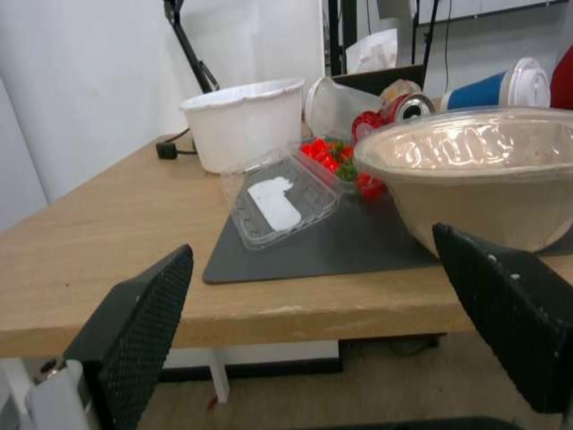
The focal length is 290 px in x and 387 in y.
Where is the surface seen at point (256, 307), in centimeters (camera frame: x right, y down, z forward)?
(-2.2, 4.8, 21.2)

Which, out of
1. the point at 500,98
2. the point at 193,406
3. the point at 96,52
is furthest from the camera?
the point at 193,406

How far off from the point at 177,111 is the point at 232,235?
61.7cm

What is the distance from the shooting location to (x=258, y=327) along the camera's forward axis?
0.209 meters

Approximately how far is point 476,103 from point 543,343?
16.77 inches

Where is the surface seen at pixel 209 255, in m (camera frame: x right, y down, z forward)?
(-0.076, 0.026, 0.282)

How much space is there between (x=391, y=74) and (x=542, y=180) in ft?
1.811

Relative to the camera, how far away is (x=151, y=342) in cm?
8.9

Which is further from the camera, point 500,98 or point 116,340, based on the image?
point 500,98

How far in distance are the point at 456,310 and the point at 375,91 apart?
1.795 feet

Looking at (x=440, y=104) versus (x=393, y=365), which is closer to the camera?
(x=440, y=104)

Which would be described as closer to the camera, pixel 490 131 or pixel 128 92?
pixel 490 131

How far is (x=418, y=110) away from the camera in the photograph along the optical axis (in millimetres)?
335

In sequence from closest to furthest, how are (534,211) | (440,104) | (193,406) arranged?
1. (534,211)
2. (440,104)
3. (193,406)

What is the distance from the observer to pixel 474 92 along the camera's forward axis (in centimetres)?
41.2

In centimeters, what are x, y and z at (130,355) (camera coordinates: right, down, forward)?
(-4.3, 2.8, 7.8)

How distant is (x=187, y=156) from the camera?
611 mm

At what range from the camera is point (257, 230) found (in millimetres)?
295

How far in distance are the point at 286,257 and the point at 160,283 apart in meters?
0.169

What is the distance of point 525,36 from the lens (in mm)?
2495

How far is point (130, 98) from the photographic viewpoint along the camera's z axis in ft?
2.632

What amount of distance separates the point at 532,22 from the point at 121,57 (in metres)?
3.192

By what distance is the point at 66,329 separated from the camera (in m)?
0.224
